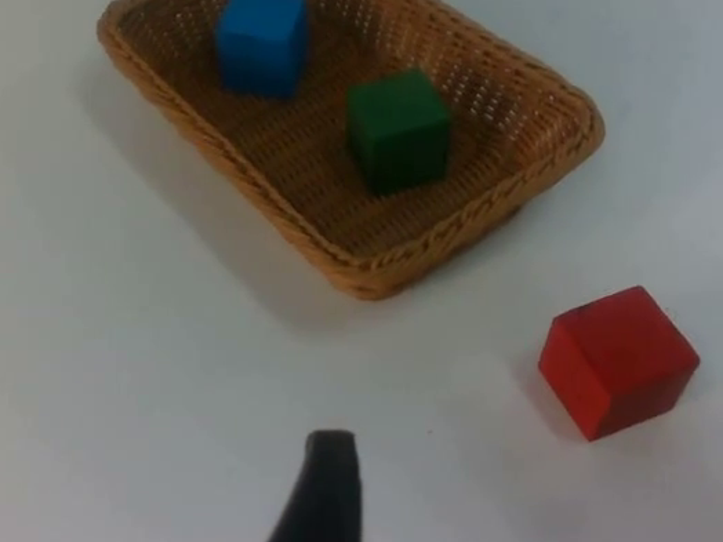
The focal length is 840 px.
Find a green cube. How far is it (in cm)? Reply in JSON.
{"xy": [396, 115], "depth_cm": 49.3}
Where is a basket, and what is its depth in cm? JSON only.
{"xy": [525, 126], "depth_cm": 52.0}
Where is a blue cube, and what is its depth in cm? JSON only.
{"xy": [264, 22], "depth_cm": 55.2}
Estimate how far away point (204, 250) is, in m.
0.52
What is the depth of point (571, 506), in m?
0.41
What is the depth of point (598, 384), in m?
0.40
